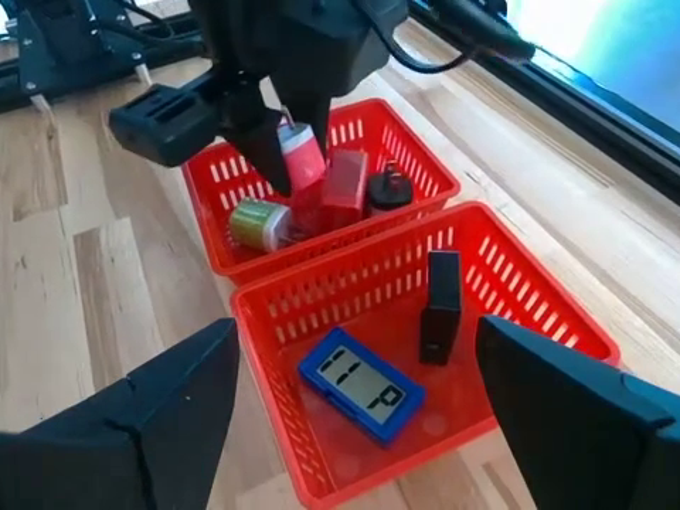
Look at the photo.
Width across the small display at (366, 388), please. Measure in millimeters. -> 33
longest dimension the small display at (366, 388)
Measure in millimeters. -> 61
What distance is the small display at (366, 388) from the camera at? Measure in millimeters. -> 243
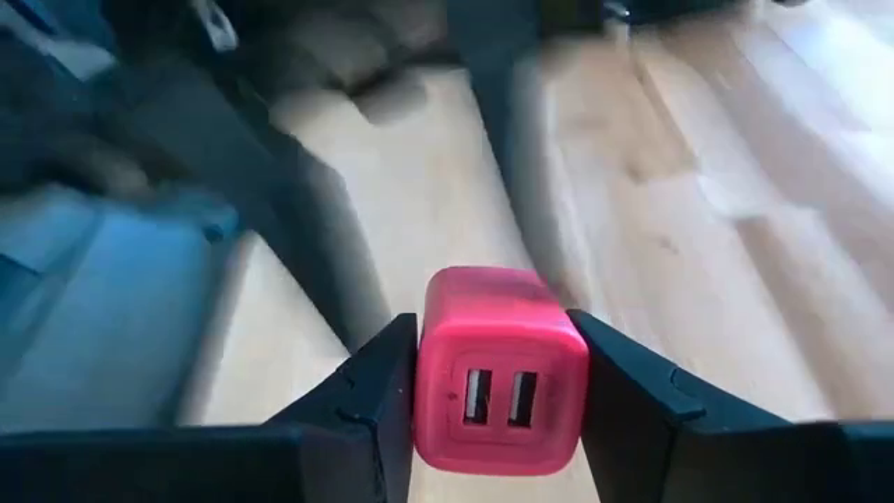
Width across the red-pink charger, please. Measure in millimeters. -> 32
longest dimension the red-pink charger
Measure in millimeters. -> 48
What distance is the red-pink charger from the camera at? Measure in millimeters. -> 85
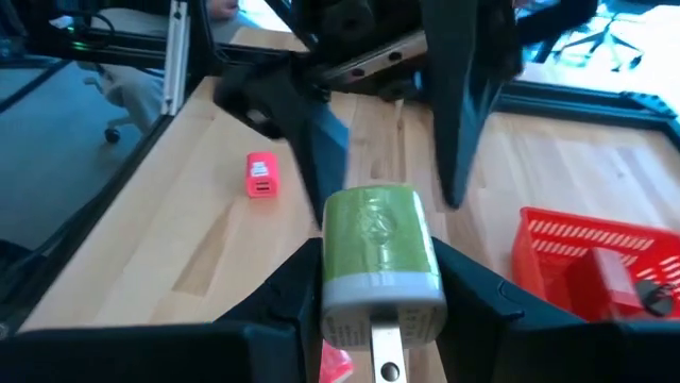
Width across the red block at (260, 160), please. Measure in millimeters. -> 34
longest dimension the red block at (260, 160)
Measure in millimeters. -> 50
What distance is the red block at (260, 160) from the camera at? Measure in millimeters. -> 378
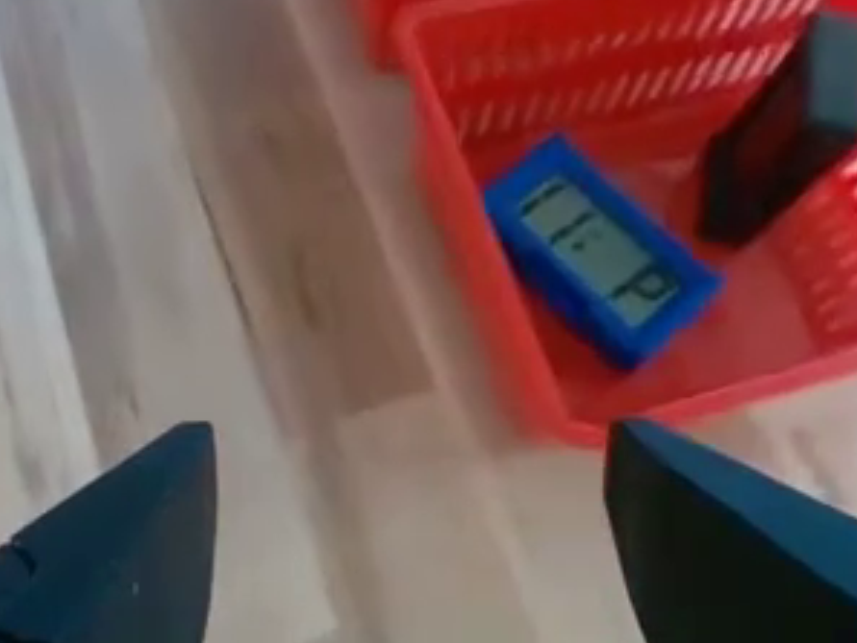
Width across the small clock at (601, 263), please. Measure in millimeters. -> 36
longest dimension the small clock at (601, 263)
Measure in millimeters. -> 62
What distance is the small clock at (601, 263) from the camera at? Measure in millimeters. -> 251
